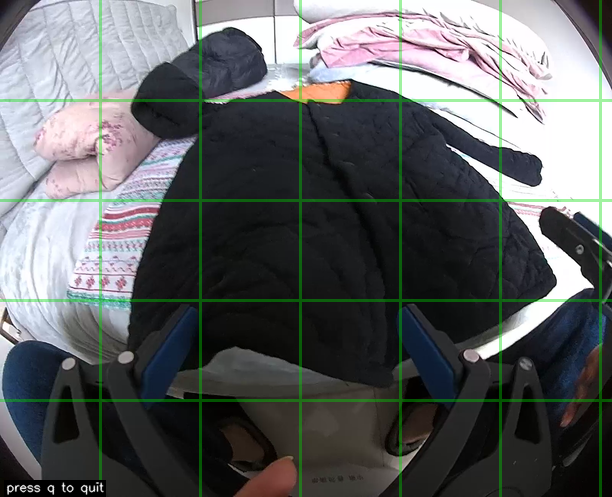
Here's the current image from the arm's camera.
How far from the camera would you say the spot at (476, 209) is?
I'd estimate 25.4 cm.

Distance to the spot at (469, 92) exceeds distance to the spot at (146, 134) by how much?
by 11.2 cm

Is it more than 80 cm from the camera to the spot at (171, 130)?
no

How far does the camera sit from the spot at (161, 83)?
Roughly 31.0 cm from the viewpoint.

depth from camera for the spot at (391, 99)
It's roughly 47.9 cm from the lens.

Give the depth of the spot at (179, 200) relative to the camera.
I'd say 24.3 cm.

